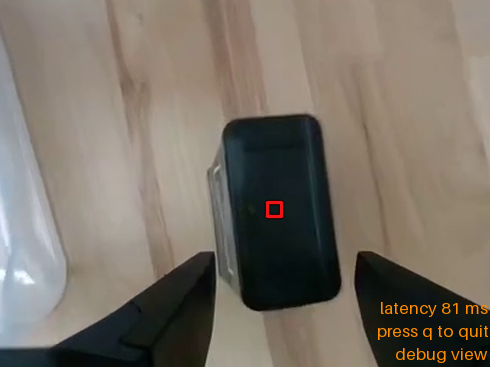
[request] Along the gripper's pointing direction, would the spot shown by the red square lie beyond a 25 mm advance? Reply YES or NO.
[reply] NO
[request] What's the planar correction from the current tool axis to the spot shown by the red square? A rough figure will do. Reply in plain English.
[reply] 2 mm to the left and 15 mm up in the gripper's frame.
